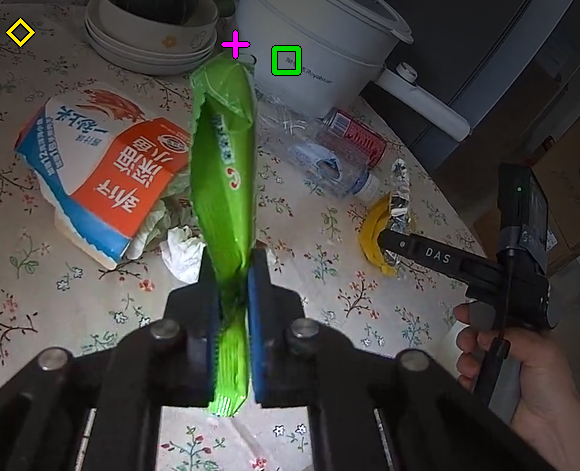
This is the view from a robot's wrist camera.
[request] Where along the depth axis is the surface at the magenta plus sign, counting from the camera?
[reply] Approx. 41.6 cm
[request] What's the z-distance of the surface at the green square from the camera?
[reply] Approx. 39.4 cm
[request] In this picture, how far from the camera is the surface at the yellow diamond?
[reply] Approx. 29.1 cm
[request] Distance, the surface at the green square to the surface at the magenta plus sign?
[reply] Approx. 8.1 cm
